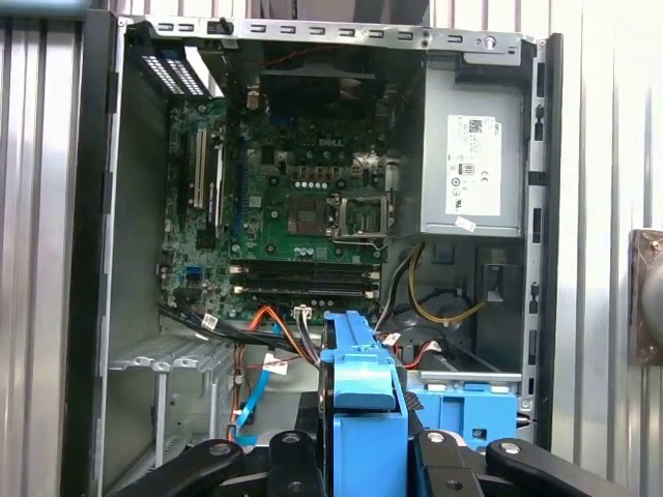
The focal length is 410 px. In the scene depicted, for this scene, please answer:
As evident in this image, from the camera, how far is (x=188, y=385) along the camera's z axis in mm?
464

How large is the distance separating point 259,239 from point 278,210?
38 mm

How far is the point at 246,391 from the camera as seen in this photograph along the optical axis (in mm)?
404

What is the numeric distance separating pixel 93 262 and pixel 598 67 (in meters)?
0.58

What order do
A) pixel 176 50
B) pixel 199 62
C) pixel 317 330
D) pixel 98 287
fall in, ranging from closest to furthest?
1. pixel 98 287
2. pixel 176 50
3. pixel 199 62
4. pixel 317 330

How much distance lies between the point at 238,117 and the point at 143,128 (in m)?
0.10

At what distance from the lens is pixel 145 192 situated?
400 millimetres

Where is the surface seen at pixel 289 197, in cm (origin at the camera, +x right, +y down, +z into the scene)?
(-4.4, -6.2, 45.6)

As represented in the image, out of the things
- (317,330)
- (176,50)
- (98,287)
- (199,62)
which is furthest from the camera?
(317,330)

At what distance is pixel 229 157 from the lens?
1.318ft

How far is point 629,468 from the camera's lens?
0.48 meters

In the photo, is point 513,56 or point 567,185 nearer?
point 513,56

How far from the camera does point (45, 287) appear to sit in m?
0.47

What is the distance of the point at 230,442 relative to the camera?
4.34 inches

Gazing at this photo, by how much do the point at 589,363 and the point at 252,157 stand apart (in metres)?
0.46

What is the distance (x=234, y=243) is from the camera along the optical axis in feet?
1.49

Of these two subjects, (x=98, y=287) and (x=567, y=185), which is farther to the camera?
(x=567, y=185)

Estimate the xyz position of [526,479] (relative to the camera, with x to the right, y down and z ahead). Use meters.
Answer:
(0.050, 0.057, 0.103)

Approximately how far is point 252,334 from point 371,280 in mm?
140

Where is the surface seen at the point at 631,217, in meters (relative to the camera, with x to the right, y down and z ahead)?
(0.359, -0.042, 0.482)

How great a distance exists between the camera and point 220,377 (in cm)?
34.8

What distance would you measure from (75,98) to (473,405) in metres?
0.53
